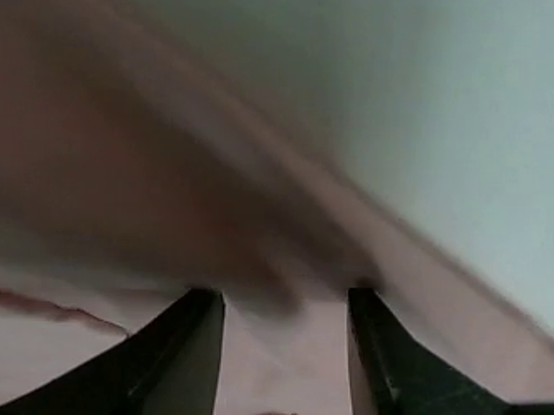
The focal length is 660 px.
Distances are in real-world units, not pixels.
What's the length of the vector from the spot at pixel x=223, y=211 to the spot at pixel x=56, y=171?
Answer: About 0.032 metres
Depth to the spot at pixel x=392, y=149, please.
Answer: About 0.113 metres
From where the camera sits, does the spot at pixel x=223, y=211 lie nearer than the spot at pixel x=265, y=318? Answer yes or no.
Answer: Yes
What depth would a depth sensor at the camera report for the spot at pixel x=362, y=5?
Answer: About 0.090 metres
